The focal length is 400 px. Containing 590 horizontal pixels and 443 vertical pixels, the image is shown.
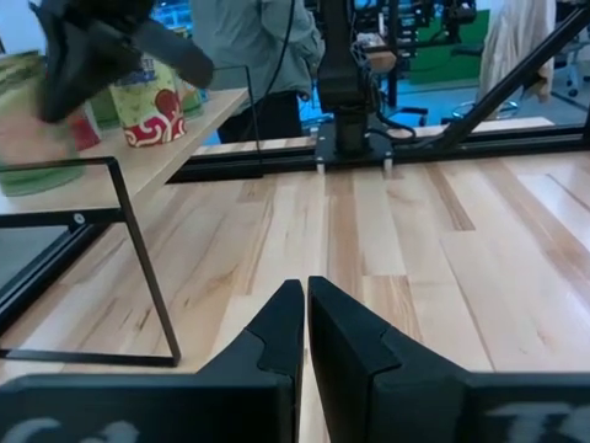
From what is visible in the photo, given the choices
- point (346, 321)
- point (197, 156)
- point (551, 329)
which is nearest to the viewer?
point (346, 321)

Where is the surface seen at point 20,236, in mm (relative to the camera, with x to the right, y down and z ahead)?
(-1757, 98, 2404)

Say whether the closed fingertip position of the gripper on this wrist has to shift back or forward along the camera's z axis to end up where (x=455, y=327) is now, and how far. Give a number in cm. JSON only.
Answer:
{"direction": "forward", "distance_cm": 22.7}

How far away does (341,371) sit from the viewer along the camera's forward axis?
0.244 ft

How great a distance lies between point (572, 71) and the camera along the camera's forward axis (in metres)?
3.533

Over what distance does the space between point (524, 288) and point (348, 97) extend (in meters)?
0.359

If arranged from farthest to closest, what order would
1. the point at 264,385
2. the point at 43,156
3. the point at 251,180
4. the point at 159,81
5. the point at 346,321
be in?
the point at 251,180, the point at 159,81, the point at 43,156, the point at 346,321, the point at 264,385

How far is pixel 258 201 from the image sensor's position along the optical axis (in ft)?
1.924

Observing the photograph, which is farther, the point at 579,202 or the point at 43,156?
the point at 579,202

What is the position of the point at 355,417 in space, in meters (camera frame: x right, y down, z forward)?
(0.010, 0.033, 0.067)

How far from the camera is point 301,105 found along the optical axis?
958 millimetres

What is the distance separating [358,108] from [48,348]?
521mm

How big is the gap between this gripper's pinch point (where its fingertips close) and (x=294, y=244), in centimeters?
36.4

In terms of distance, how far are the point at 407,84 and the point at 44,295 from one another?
12.205 feet

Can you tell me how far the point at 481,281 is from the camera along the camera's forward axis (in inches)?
15.21

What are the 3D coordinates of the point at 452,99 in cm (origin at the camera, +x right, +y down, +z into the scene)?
(132.2, -103.1, 345.6)

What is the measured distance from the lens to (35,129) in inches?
11.14

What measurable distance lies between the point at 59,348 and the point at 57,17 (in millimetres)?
281

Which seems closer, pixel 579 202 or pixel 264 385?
pixel 264 385

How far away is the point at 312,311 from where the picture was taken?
92 mm

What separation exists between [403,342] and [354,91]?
1.863 feet

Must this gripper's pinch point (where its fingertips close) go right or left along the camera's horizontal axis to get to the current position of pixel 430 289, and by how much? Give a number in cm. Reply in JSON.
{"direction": "right", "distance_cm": 12.4}

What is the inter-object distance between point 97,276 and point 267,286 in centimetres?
21.0

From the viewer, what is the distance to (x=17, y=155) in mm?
285

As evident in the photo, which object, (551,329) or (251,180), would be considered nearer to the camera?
(551,329)

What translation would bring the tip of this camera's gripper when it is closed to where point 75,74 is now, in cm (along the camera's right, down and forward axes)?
(-15.7, -12.4, 16.1)

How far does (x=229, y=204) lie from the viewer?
0.589 m
